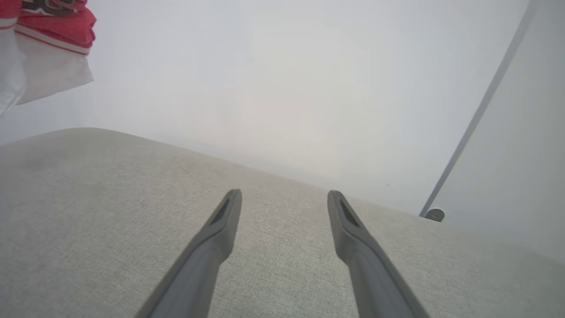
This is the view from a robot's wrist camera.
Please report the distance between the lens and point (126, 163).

37.1 cm

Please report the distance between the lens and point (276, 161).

61.3 cm

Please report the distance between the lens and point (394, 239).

28.6 cm

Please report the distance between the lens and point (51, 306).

16.3 cm

